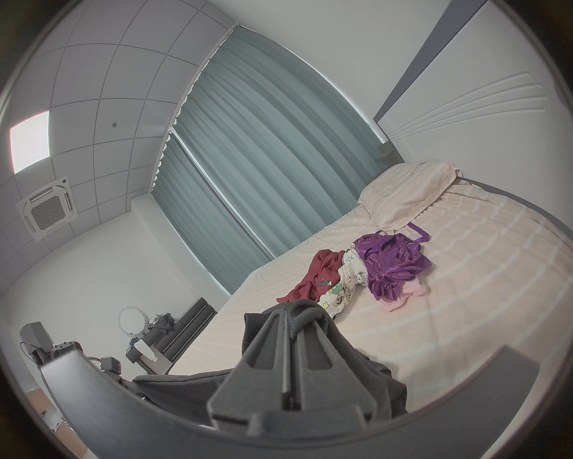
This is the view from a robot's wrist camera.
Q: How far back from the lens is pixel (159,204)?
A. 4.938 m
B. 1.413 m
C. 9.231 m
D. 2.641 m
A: D
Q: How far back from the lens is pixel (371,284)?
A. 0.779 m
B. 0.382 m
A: B
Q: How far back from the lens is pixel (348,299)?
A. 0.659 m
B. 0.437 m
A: B
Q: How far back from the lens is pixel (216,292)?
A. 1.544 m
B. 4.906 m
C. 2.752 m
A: C
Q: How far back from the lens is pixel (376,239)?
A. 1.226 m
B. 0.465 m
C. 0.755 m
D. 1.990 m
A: B
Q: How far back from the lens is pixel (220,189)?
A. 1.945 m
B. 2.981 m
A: A
